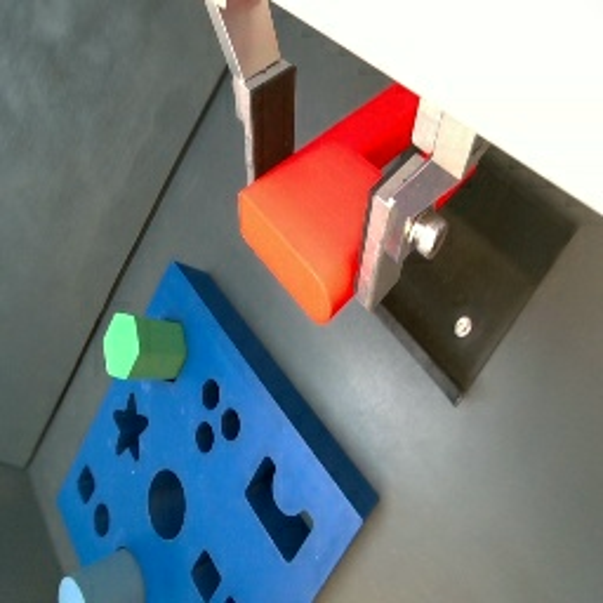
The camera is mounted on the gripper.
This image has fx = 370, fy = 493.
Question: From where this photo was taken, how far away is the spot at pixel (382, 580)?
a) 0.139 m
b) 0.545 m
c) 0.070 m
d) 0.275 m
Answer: d) 0.275 m

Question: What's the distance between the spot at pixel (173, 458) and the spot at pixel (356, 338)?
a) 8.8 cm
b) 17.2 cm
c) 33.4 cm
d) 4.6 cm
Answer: b) 17.2 cm

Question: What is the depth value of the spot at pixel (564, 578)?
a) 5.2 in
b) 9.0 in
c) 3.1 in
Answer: b) 9.0 in

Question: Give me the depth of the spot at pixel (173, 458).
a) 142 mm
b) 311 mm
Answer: b) 311 mm

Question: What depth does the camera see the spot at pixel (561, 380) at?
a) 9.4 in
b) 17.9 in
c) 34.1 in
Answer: a) 9.4 in

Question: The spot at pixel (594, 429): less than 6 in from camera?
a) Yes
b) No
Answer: b) No

